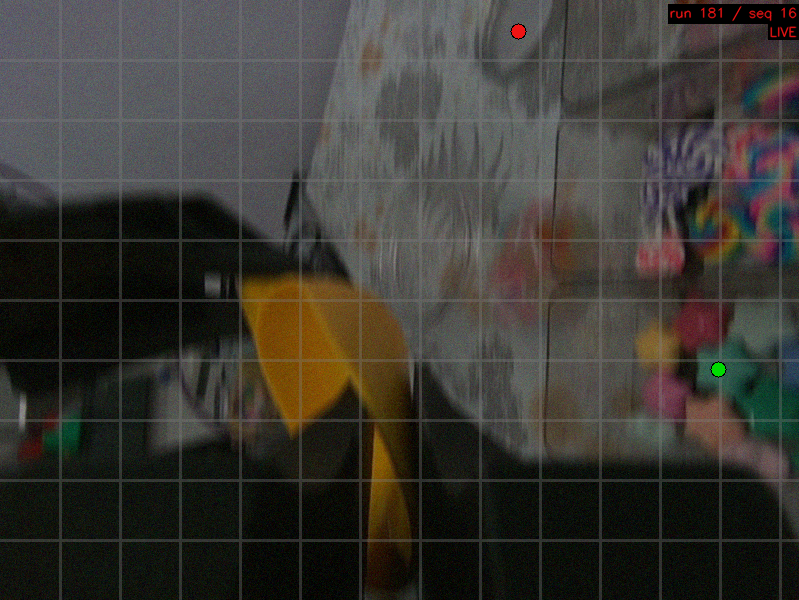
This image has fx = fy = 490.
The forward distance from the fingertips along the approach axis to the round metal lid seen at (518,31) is 0.30 m.
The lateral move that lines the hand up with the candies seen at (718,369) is 0.13 m to the right.
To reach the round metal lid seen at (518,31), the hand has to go right.
